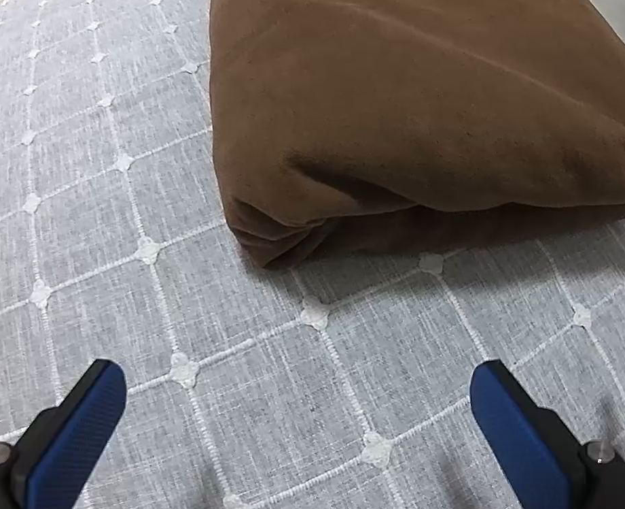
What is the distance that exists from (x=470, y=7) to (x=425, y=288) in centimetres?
16.8

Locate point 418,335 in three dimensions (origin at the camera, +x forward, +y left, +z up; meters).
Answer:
(0.206, -0.054, -0.041)

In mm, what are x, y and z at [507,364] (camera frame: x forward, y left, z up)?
(199, -103, -58)

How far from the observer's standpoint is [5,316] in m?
0.195

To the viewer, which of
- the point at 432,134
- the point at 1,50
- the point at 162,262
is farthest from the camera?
the point at 1,50

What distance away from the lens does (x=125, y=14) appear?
0.331 m

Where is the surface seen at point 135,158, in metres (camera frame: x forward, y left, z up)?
(0.250, 0.115, 0.062)

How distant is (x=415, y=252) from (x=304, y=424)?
0.359 feet

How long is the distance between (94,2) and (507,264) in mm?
463

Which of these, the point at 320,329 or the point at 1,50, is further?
the point at 1,50

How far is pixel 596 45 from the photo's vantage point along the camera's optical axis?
0.196 metres

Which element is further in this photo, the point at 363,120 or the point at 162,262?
the point at 162,262

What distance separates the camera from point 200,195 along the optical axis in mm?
238

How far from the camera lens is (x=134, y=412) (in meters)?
0.180

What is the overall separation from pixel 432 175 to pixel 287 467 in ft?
0.470

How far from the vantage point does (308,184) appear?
16.3 centimetres

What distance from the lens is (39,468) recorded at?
0.063m

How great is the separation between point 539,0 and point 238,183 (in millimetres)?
234

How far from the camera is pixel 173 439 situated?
0.176 meters

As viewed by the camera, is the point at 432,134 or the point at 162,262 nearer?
the point at 432,134

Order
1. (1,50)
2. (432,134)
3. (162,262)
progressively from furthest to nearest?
(1,50) → (162,262) → (432,134)

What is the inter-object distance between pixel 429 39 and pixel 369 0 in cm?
4.9

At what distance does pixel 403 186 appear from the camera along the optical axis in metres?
0.165
